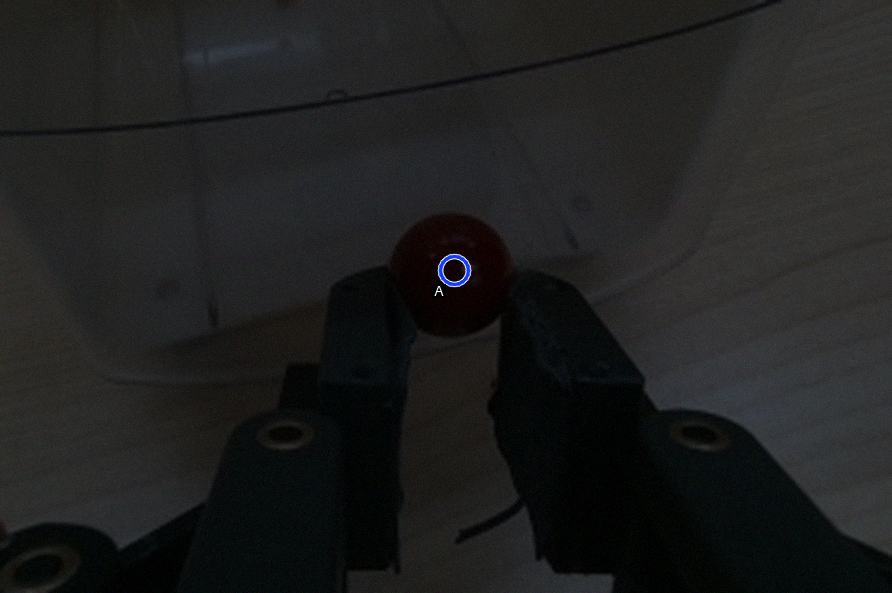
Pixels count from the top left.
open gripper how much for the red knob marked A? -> 17 millimetres
